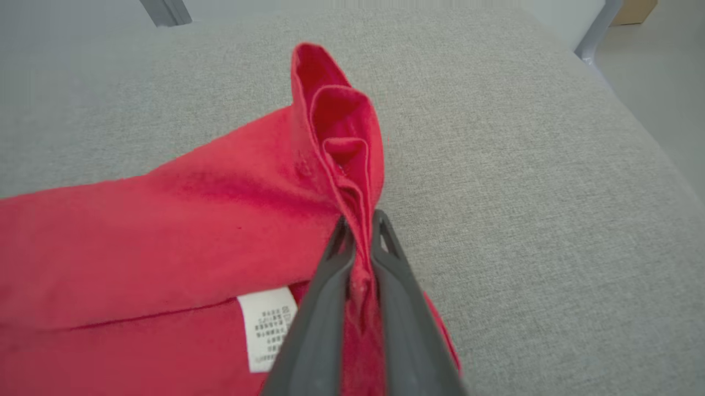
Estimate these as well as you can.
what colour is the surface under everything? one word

Grey

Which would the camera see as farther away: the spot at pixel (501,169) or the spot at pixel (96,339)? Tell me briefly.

The spot at pixel (501,169) is further.

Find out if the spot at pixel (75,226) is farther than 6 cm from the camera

Yes

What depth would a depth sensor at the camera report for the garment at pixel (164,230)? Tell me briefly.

Its depth is about 14.1 cm.

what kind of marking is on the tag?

rows of small dark print

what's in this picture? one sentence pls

A two-fingered gripper is pinching a fold of red fabric that has a white tag on it, over a grey surface.

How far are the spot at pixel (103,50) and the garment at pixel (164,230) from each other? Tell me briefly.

Somewhere around 25.1 cm.

